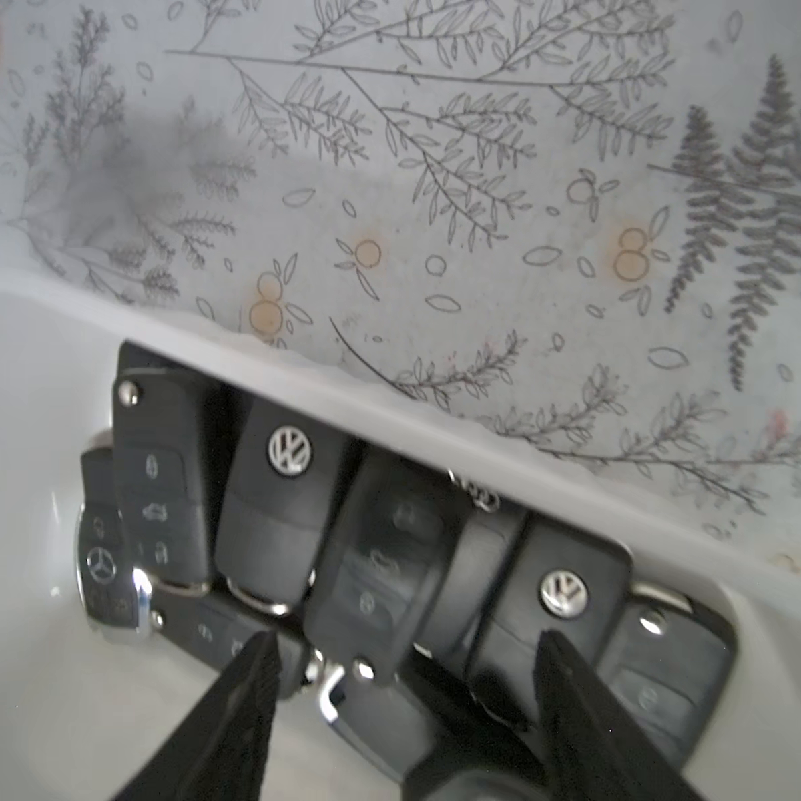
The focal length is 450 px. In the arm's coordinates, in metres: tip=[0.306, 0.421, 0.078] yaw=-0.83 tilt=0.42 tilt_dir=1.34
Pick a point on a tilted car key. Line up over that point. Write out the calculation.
Tilted car key: pixel (383, 568)
Going straight down, the gripper lands at: (430, 595)
Gap right in the picture: about -0.013 m
Gap up in the picture: about 0.005 m
Picture right, in the arm's axes = (cos(yaw), sin(yaw)) = (cos(-0.83), sin(-0.83)) = (0.675, -0.738)
Picture up, in the arm's axes = (-sin(yaw), cos(yaw)) = (0.738, 0.675)
Move = gap right * picture right + gap up * picture up = -0.013 * (0.675, -0.738) + 0.005 * (0.738, 0.675) = (-0.005, 0.013) m
Goal = tip + move = (0.306, 0.421) + (-0.005, 0.013) = (0.301, 0.434) m
Length of the move = sqrt((-0.005)^2 + 0.013^2) = 0.014 m
Already lined up (within 0.02 m)? 0.014 < 0.02, so yes
